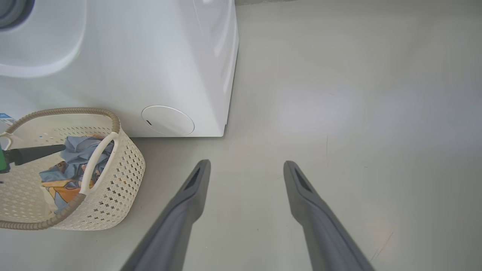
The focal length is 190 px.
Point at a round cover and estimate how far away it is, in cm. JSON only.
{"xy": [167, 120], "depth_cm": 36.9}
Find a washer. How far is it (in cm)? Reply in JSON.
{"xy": [169, 56], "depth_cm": 24.3}
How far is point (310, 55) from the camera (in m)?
0.567
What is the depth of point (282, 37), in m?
0.643
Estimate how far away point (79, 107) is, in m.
0.354
